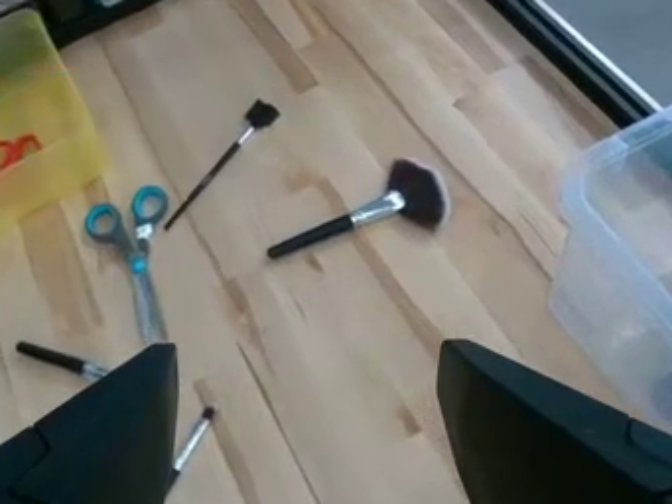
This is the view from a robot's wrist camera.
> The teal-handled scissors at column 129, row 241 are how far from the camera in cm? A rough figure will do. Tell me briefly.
53 cm, roughly.
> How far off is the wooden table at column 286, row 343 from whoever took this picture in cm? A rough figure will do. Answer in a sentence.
The wooden table at column 286, row 343 sits about 48 cm away.
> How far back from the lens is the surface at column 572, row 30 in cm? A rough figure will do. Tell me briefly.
Close to 60 cm.
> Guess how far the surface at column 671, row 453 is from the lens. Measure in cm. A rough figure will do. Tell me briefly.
Close to 7 cm.
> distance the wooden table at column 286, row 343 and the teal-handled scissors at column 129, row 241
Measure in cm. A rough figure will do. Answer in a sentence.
I get 17 cm.
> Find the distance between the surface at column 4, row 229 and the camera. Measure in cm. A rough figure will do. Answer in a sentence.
It's 55 cm away.
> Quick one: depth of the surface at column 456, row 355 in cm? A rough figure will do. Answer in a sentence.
Its depth is about 11 cm.
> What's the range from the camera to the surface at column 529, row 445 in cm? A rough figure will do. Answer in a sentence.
It's 9 cm away.
